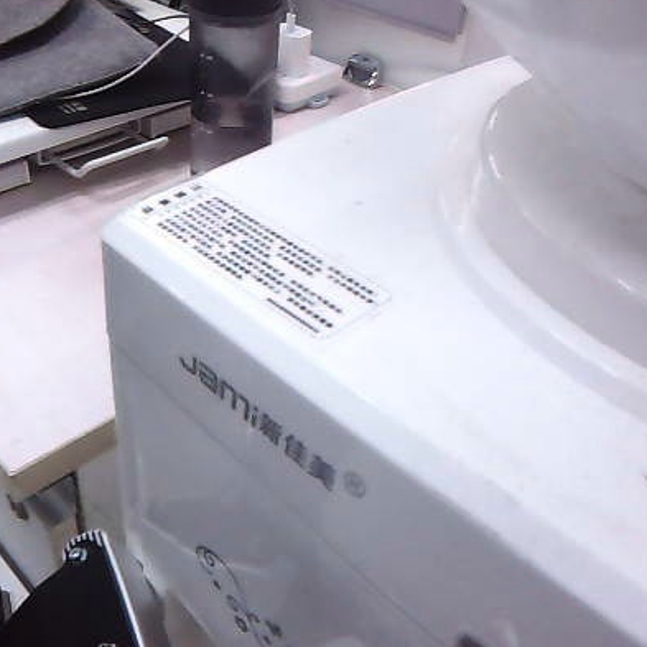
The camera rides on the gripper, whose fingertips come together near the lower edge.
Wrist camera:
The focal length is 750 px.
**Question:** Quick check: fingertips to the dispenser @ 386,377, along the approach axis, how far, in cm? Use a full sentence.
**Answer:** Along where the gripper points, the separation between its tips and the dispenser @ 386,377 is 8.1 cm.

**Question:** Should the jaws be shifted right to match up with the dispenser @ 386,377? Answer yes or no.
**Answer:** yes

